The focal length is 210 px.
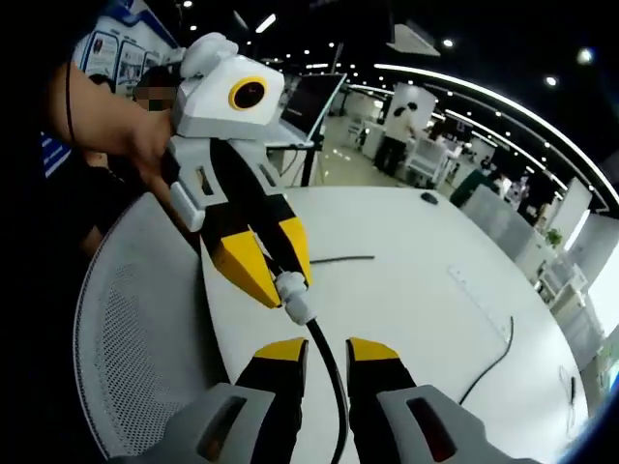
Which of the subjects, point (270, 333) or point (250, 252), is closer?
point (250, 252)

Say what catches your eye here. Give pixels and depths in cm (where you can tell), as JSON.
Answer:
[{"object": "cable", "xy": [332, 371]}, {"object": "gland", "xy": [292, 295], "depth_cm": 11.0}]

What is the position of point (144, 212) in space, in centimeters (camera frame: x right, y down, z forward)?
(-25.2, -4.1, 21.4)

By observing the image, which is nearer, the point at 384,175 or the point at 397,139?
the point at 397,139

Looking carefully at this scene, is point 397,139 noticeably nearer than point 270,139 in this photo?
No

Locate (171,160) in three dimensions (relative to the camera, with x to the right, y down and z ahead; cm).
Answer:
(-9.3, -5.0, 9.7)

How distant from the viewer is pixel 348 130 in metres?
4.210

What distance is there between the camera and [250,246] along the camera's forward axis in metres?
0.108

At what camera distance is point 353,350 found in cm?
8.6

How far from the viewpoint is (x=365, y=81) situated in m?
4.472

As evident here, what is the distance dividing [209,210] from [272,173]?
0.198ft

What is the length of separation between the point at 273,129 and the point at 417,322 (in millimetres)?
723

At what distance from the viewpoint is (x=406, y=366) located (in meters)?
0.270

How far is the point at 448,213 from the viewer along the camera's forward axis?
852 millimetres

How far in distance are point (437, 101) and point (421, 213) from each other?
229.85 inches

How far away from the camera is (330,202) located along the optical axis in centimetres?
61.1

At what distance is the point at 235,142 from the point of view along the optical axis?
134 mm

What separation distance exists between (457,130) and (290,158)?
2.899 metres
